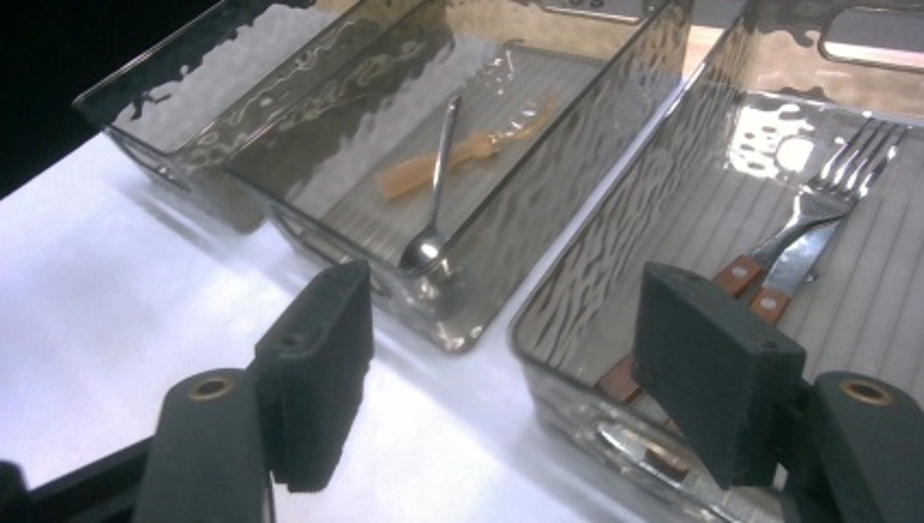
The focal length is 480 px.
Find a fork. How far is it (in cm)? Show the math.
Pixel: (833, 190)
Edges: (798, 192), (827, 221)
Apparent size = sqrt((827 - 798)**2 + (221 - 192)**2) = 41 px
Real size ~ 2.1 cm
Distance from the camera = focal length * real size / apparent size = 480 * 2.1 / 41 = 24.6 cm
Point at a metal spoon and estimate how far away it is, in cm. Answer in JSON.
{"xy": [419, 249], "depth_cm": 28.1}
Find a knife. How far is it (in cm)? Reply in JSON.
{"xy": [794, 264], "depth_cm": 22.9}
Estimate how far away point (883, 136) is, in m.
0.27
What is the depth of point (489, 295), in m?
0.23
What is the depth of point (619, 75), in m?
0.25
